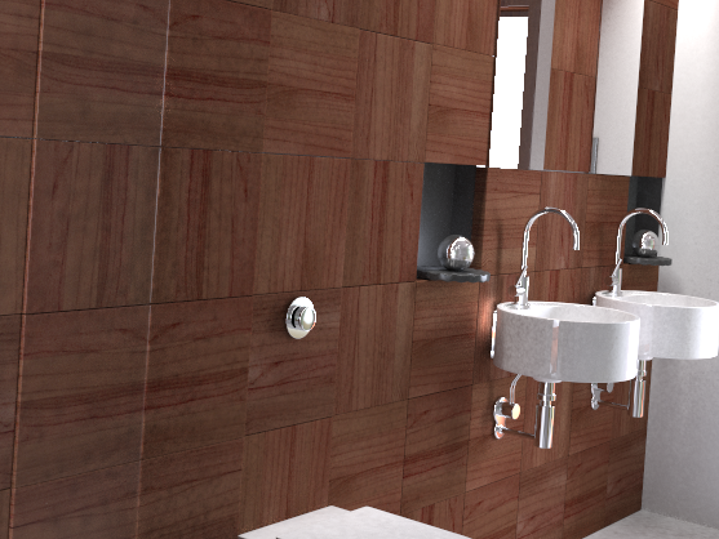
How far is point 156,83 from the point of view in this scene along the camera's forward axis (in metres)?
2.28

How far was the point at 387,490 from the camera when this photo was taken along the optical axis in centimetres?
198

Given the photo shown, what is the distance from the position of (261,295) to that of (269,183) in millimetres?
209

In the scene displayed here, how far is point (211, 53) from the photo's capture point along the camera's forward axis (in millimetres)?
2212

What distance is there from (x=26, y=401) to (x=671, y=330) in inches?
46.2

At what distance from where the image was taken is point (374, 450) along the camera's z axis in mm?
1996

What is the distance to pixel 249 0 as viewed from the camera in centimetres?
214

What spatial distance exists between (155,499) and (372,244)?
75 cm

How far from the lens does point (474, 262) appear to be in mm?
1853

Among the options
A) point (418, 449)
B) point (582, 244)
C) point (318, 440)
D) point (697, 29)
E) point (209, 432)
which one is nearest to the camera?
point (697, 29)

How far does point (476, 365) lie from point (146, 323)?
2.56 feet

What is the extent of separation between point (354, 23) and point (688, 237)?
72 cm

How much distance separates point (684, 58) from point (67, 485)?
1.39m

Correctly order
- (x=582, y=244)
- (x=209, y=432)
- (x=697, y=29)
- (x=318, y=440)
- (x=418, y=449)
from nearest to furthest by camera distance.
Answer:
(x=697, y=29)
(x=582, y=244)
(x=418, y=449)
(x=318, y=440)
(x=209, y=432)

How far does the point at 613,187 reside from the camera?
1.69 m

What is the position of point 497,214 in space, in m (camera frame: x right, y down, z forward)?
(0.22, -0.09, 1.82)

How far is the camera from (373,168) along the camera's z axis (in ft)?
6.48

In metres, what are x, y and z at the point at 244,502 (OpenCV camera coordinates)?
(-0.21, 0.43, 2.20)

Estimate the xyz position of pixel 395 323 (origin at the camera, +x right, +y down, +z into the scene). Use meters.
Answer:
(0.06, 0.09, 1.96)

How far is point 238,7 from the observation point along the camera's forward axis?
7.10 feet

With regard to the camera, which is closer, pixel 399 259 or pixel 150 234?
pixel 399 259

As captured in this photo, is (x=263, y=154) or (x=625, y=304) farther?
(x=263, y=154)

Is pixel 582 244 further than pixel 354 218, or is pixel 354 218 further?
pixel 354 218
